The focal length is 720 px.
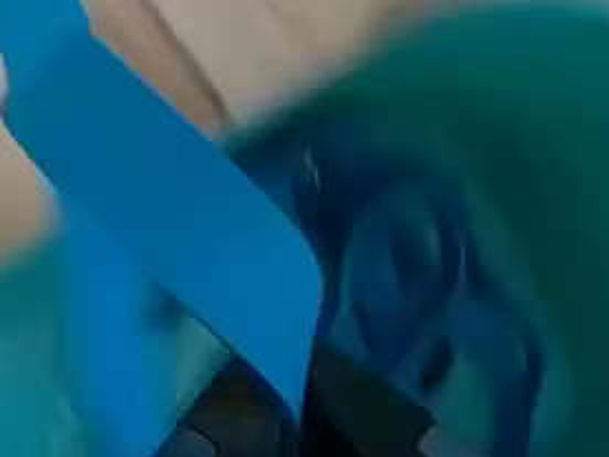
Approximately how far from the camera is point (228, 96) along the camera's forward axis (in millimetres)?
239

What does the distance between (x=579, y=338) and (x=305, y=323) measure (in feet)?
0.573

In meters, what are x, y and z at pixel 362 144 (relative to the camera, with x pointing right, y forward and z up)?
(0.018, 0.235, 0.027)

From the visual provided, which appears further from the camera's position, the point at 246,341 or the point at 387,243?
the point at 387,243

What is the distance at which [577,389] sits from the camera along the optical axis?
248 mm

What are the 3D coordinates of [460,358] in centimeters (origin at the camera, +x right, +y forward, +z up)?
(5.2, 25.1, -4.4)

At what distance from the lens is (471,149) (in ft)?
0.776

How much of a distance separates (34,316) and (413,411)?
19.2 cm

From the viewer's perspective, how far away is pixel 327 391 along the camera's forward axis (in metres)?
0.083

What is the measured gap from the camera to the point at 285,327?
8.9 cm

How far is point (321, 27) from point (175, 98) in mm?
53

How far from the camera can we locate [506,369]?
25.4 cm

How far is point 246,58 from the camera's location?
0.779ft

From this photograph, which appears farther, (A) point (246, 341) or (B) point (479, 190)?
(B) point (479, 190)

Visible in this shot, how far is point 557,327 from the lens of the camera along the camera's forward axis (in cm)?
24.6

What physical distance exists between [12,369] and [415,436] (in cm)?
20.5

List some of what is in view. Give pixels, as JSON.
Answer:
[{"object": "blue band", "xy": [148, 173]}]
